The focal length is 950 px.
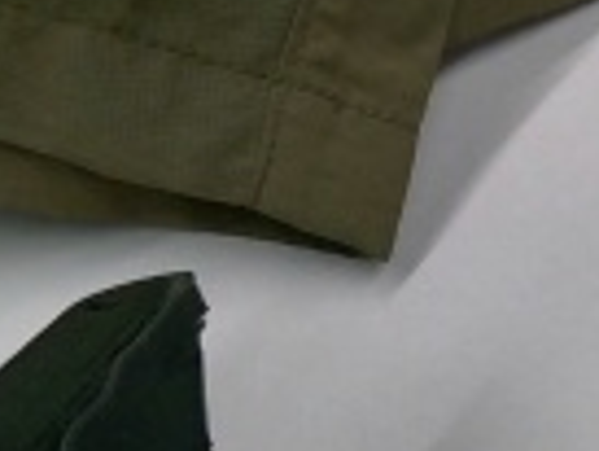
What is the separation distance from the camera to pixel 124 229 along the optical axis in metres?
0.16

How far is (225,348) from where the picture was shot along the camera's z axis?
0.14 metres

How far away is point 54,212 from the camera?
6.31 inches

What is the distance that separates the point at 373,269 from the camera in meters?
0.15

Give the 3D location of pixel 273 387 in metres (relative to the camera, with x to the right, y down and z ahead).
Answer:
(-0.003, 0.023, 0.136)

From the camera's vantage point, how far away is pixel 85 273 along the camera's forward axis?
154 millimetres

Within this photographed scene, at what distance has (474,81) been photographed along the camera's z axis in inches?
6.51

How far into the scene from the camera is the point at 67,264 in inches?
6.12

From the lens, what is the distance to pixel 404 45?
16.5cm

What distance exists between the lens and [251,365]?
0.14 m
